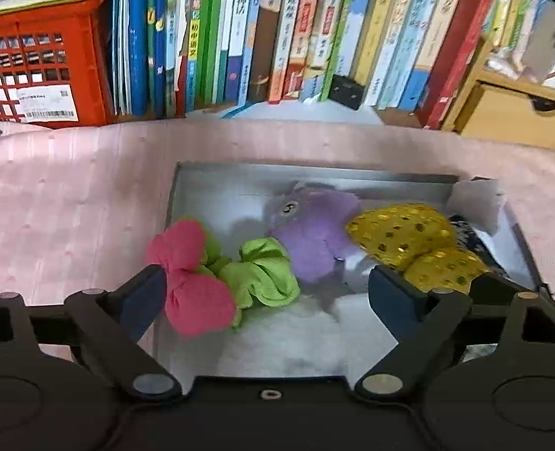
Is the red plastic crate less than 0.5 m away from where the picture was taken?
=> Yes
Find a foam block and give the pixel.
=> No foam block in this image
